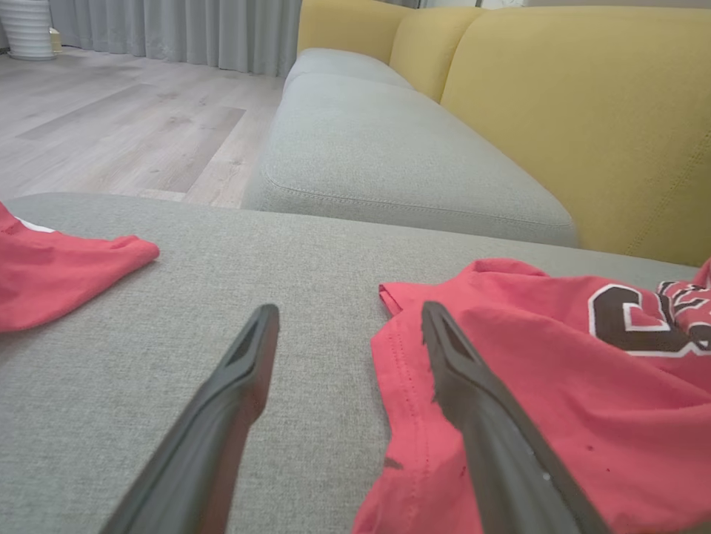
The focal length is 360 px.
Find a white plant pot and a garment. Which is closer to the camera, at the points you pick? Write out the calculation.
White plant pot: at (32, 45), depth ≈ 237.1 cm
Garment: at (661, 380), depth ≈ 17.1 cm
Comparison: 17.1 < 237.1
Closer: garment
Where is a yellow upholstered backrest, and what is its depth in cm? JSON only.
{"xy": [648, 104], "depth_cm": 54.6}
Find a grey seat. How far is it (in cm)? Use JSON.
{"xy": [49, 403], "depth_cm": 16.5}
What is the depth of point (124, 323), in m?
0.210
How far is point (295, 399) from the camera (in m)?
0.185
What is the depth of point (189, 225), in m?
0.322
